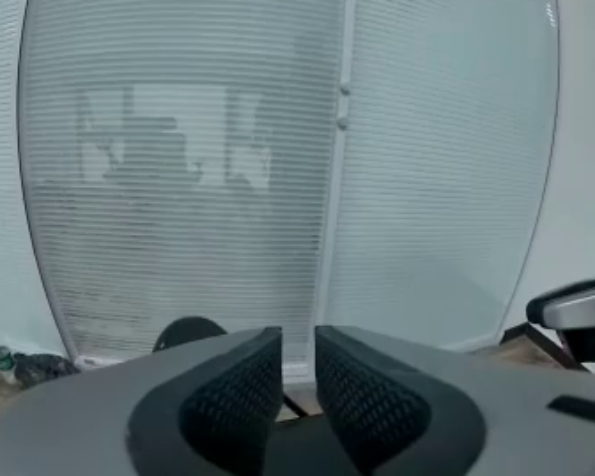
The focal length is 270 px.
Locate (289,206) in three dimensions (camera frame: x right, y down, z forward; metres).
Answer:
(-0.027, -0.107, 0.895)

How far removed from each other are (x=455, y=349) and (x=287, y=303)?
3.324ft

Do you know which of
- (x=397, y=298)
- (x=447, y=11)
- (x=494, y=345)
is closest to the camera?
(x=447, y=11)

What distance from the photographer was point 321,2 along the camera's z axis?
64.4 cm

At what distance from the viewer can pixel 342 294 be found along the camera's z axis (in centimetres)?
105.7

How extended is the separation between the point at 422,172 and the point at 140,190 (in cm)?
98.7

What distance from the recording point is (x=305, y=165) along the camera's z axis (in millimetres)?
847

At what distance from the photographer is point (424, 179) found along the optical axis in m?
0.919

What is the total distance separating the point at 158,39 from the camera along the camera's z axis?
62.6cm

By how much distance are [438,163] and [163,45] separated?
3.370 feet

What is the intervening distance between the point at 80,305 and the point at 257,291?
0.738 metres

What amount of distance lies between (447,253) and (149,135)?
1.222 m

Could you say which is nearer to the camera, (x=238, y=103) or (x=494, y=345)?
(x=238, y=103)

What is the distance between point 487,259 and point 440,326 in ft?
1.330

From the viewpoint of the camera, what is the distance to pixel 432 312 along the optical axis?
1.188m

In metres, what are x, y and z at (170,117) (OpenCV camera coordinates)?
(-0.395, -0.363, 0.728)

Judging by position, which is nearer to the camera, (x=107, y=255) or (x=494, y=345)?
(x=107, y=255)

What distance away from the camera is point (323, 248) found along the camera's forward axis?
3.161ft

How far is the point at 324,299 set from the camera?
3.446 ft

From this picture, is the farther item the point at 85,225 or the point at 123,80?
the point at 85,225

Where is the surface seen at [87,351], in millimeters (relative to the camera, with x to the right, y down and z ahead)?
(-940, 542, 1017)

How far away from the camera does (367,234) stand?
969mm

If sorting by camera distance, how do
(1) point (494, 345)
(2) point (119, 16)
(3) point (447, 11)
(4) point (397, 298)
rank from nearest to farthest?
(2) point (119, 16)
(3) point (447, 11)
(4) point (397, 298)
(1) point (494, 345)
